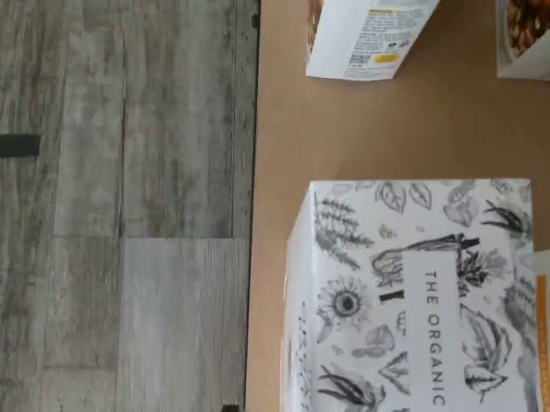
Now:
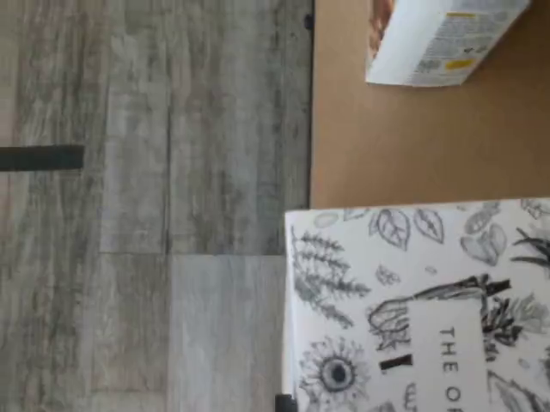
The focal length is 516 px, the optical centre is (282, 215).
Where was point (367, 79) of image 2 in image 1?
[307, 73]
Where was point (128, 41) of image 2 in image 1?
[85, 37]
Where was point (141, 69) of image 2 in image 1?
[97, 63]
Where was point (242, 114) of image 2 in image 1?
[195, 107]
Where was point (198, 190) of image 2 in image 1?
[151, 176]
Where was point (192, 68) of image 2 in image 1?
[147, 62]
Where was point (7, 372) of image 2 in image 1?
out of view
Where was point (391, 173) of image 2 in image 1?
[328, 158]
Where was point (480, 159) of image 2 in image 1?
[406, 146]
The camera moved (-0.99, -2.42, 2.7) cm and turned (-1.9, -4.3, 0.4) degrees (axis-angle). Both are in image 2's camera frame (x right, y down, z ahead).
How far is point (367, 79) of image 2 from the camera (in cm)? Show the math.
In image 1: (307, 73)
Lens distortion: small
Without the rotation = (307, 73) rotated by (1.9, 4.3, -0.4) degrees = (345, 53)
Disparity in y = 53 - 79 = -26 px
Pixels from centre = 53 - 215 = -162 px
Depth = (focal length * move down - pixels from centre * move ahead) / disparity = (516 * (-2.42) - (-162) * 2.7) / (-26) = (-1248.72 - (-437.4)) / (-26) = -811.32 / (-26) = 31.2 cm
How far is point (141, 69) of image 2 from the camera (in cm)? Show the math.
In image 1: (97, 63)
Lens distortion: small
Without the rotation = (97, 63) rotated by (1.9, 4.3, -0.4) degrees = (137, 49)
Disparity in y = 49 - 69 = -20 px
Pixels from centre = 49 - 215 = -166 px
Depth = (focal length * move down - pixels from centre * move ahead) / disparity = (516 * (-2.42) - (-166) * 2.7) / (-20) = (-1248.72 - (-448.2)) / (-20) = -800.52 / (-20) = 40.0 cm
